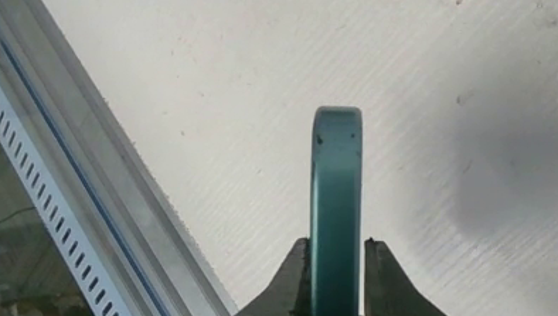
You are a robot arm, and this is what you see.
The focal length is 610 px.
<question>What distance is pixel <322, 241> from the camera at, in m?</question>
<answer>0.092 m</answer>
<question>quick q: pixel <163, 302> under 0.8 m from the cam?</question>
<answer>yes</answer>
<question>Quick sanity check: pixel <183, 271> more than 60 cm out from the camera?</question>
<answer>no</answer>
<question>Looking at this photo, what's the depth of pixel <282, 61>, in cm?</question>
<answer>32.9 cm</answer>
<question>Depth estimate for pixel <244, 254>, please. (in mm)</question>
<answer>360 mm</answer>
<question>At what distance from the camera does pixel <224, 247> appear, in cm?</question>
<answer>37.0 cm</answer>
